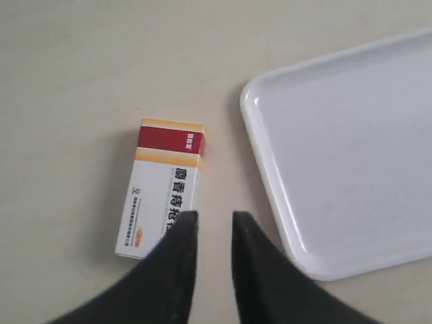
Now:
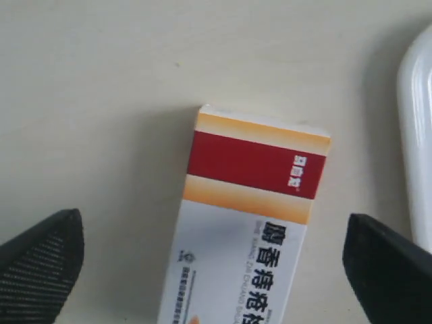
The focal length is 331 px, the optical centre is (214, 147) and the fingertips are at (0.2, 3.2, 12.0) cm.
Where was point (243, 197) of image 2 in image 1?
[164, 156]
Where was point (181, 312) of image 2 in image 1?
[132, 225]
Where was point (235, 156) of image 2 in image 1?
[160, 136]
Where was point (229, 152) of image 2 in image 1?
[157, 134]
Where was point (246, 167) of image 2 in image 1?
[165, 140]
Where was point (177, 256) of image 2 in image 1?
[131, 191]
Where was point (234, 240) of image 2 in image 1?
[160, 179]
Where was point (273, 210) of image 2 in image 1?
[179, 161]
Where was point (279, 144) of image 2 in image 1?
[180, 129]
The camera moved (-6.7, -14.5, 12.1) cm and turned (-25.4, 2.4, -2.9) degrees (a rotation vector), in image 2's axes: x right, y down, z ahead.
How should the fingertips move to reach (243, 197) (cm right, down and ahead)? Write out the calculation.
In image 1: (164, 156)
Lens distortion: small
With the camera's turn undone = (164, 156) rotated by (25.4, -2.4, 2.9) degrees = (148, -3)
Parallax in y = -3 − 197 = -200 px
Pixels from centre = -3 − 147 = -150 px
Depth = (focal length × move down − pixels from centre × move ahead) ÷ parallax = (331 × (-14.5) − (-150) × 12.1) ÷ (-200) = (-4799.5 − (-1815)) ÷ (-200) = -2984.5 ÷ (-200) = 14.9 cm
Right of the camera = (x − centre x) × depth ÷ focal length = (243 − 214) × 14.9 ÷ 331 = 1.3 cm
Down from the camera = (y − centre y) × depth ÷ focal length = (197 − 147) × 14.9 ÷ 331 = 2.3 cm
Offset = (right, down, depth) − fingertips = (1.3, 2.3, 14.9) − (0.2, 3.2, 12.0) = (1.1, -0.9, 2.9) cm
Between the fingers? no
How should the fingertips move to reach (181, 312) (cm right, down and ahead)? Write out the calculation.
In image 1: (132, 225)
Lens distortion: small
With the camera's turn undone = (132, 225) rotated by (25.4, -2.4, 2.9) degrees = (117, 71)
Parallax in y = 71 − 312 = -241 px
Pixels from centre = 71 − 147 = -76 px
Depth = (focal length × move down − pixels from centre × move ahead) ÷ parallax = (331 × (-14.5) − (-76) × 12.1) ÷ (-241) = (-4799.5 − (-919.6)) ÷ (-241) = -3879.9 ÷ (-241) = 16.1 cm
Right of the camera = (x − centre x) × depth ÷ focal length = (181 − 214) × 16.1 ÷ 331 = -1.6 cm
Down from the camera = (y − centre y) × depth ÷ focal length = (312 − 147) × 16.1 ÷ 331 = 8.0 cm
Offset = (right, down, depth) − fingertips = (-1.6, 8.0, 16.1) − (0.2, 3.2, 12.0) = (-1.8, 4.8, 4.1) cm
Between the fingers? no
